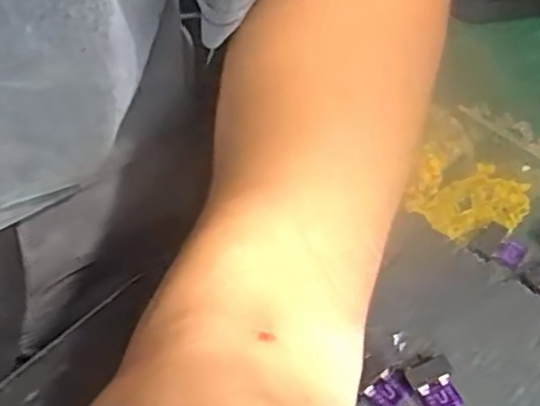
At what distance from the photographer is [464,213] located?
282 millimetres

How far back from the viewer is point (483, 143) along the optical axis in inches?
12.06

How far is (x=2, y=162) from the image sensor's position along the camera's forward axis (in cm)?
30.1

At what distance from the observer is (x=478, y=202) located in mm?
285

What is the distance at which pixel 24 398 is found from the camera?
23.2 cm

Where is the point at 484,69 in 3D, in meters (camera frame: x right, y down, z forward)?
(0.106, -0.066, 0.336)

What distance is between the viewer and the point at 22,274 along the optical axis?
0.315 metres

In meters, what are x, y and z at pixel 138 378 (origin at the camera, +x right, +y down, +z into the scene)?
(-0.027, 0.037, 0.150)

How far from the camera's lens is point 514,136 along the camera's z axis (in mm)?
311

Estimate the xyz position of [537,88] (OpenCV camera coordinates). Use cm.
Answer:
(13.2, -5.7, 33.3)

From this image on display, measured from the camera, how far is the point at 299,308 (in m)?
0.177

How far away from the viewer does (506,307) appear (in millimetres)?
248
